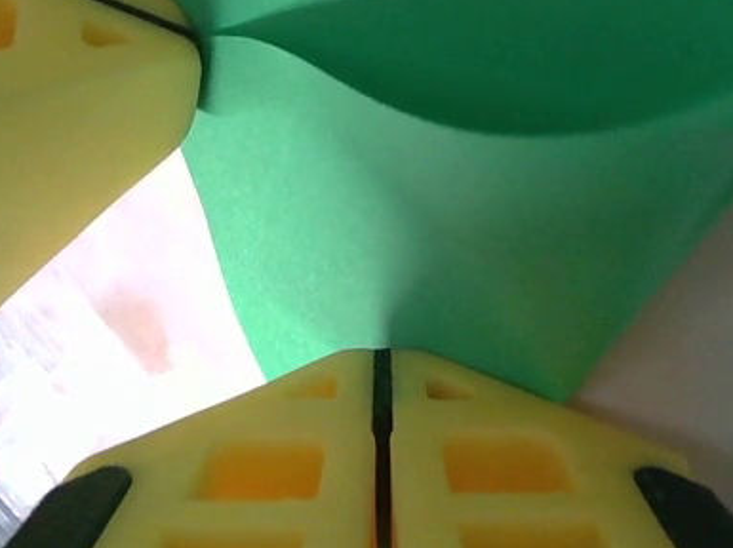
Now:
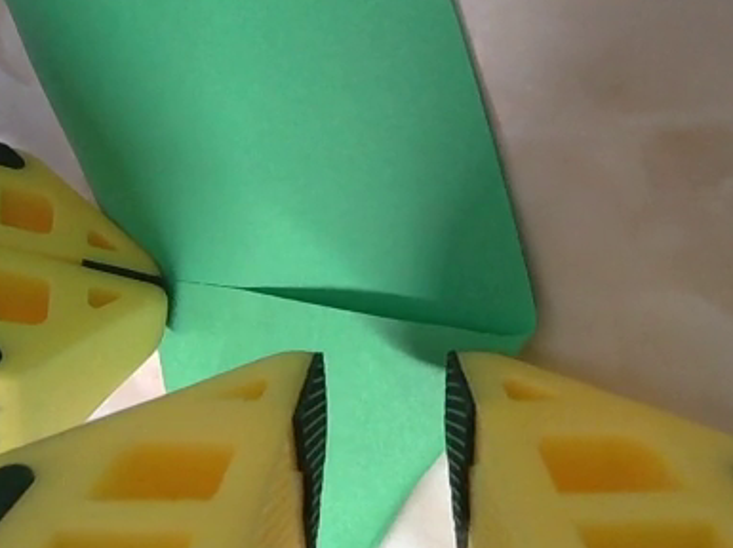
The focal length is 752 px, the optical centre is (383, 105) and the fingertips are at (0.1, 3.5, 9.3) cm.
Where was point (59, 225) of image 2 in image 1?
out of view
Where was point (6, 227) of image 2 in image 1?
out of view
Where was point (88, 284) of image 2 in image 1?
[80, 15]
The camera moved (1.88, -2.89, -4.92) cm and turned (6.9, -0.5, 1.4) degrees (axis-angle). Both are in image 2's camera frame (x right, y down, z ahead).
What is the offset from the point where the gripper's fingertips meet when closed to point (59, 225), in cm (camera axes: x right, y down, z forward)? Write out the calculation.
Match in image 1: out of view, so can't triangulate
Depth ≈ 13.7 cm
Right of the camera = (x − centre x) × depth / focal length = (59 − 383) × 13.7 / 752 = -5.9 cm
Down from the camera = (y − centre y) × depth / focal length = (225 − 105) × 13.7 / 752 = 2.2 cm
Offset = (right, down, depth) − fingertips = (-5.9, 2.2, 13.7) − (0.1, 3.5, 9.3) = (-6.0, -1.3, 4.4) cm
Between the fingers? no
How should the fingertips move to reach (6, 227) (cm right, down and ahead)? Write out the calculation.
Match in image 1: out of view, so can't triangulate
Depth ≈ 12.9 cm
Right of the camera = (x − centre x) × depth / focal length = (6 − 383) × 12.9 / 752 = -6.5 cm
Down from the camera = (y − centre y) × depth / focal length = (227 − 105) × 12.9 / 752 = 2.1 cm
Offset = (right, down, depth) − fingertips = (-6.5, 2.1, 12.9) − (0.1, 3.5, 9.3) = (-6.6, -1.4, 3.6) cm
Between the fingers? no
